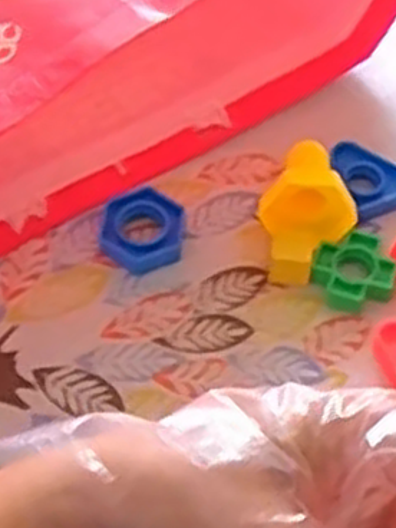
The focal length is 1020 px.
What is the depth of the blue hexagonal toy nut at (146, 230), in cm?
52.0
